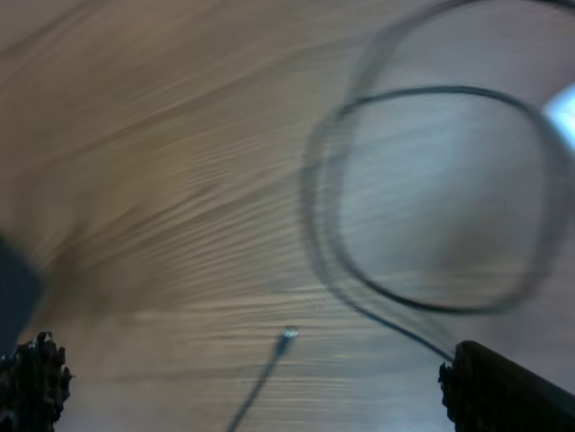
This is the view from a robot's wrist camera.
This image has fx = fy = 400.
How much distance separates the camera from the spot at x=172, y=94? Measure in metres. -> 0.422 m from the camera.
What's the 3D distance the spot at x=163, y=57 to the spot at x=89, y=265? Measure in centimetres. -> About 26.5 cm, straight-line.
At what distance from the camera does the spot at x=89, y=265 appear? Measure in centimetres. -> Depth: 47.6 cm.
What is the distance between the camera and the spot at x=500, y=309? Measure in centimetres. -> 32.8 cm, roughly.
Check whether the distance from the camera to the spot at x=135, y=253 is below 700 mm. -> yes
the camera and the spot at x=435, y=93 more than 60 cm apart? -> no
